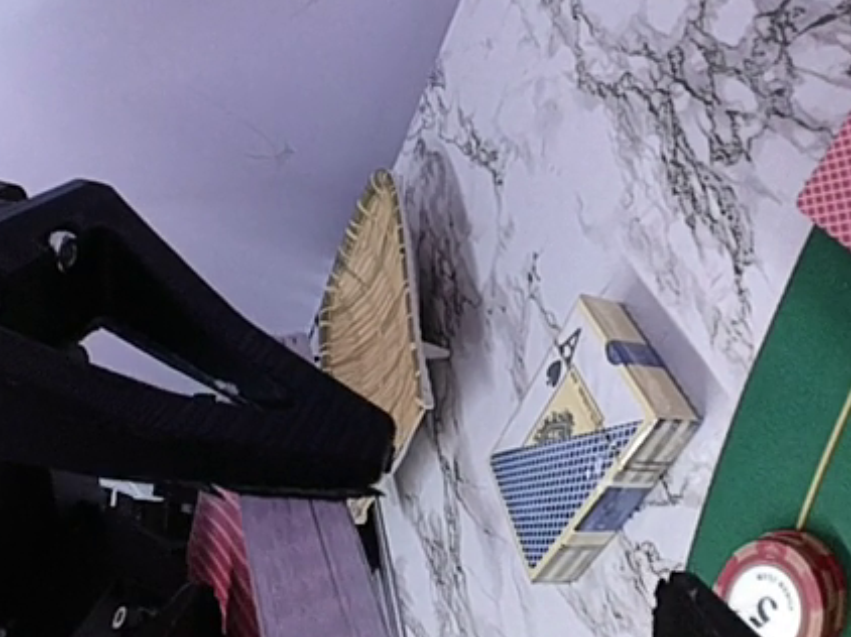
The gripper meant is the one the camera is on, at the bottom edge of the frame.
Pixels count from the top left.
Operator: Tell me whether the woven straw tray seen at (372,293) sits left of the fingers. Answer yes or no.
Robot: Yes
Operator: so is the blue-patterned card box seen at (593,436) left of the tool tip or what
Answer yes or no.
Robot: No
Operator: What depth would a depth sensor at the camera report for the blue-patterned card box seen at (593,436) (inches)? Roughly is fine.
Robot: 9 inches
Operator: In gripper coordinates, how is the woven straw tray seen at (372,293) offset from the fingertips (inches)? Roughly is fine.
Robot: Left 2 inches; down 5 inches; forward 14 inches
